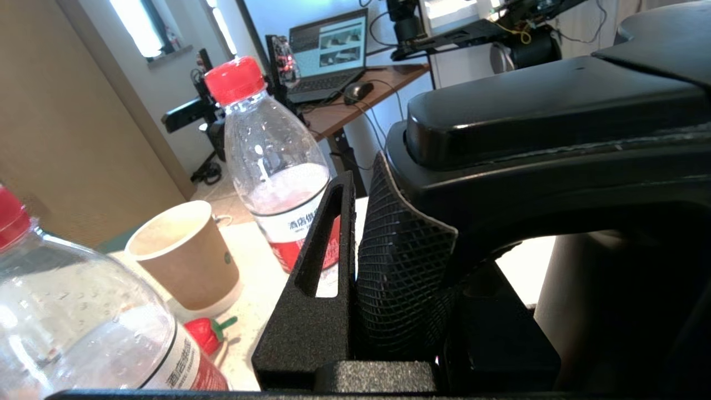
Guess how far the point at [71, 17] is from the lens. Around 202.0 centimetres.
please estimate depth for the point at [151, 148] 244.4 centimetres.
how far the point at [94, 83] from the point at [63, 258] Somewhere around 250.9 centimetres.
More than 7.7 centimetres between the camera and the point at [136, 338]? Yes.
